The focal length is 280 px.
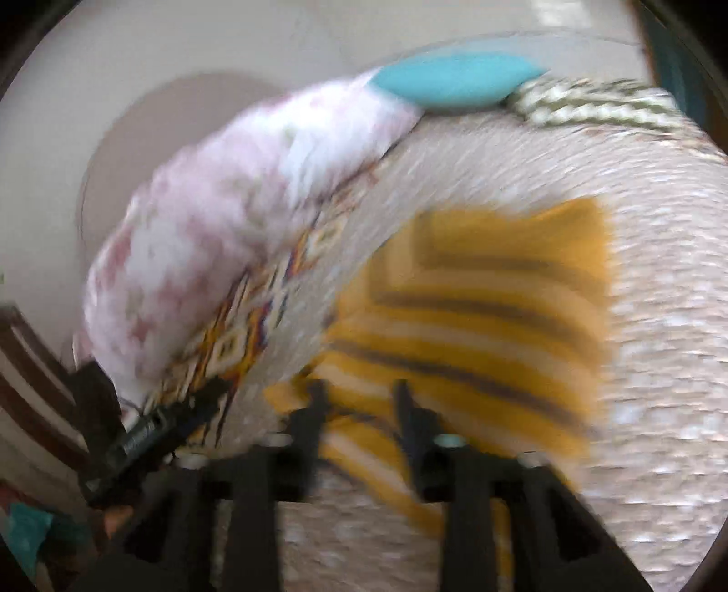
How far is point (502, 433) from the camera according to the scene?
109 mm

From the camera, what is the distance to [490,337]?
139 millimetres

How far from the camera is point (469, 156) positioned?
15.92 inches

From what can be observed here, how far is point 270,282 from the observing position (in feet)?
1.376

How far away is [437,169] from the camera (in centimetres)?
41.8

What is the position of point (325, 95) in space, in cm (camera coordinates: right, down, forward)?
(-7.0, -44.5, 44.2)

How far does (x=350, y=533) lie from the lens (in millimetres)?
150

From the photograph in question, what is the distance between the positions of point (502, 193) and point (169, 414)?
0.417m

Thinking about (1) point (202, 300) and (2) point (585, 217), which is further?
(1) point (202, 300)

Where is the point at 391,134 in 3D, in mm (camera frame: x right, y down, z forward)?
(75, -412, 545)

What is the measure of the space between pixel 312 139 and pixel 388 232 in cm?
23.9

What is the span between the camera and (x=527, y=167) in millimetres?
317

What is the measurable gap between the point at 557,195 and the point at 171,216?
550 millimetres

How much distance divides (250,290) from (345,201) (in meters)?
0.243

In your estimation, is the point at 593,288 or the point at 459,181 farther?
the point at 459,181

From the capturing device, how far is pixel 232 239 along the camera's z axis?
418mm

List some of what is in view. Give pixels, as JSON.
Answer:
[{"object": "beige dotted bedspread", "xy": [660, 364]}, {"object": "green dotted pillow", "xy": [592, 105]}]

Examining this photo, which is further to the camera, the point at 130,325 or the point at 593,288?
the point at 130,325
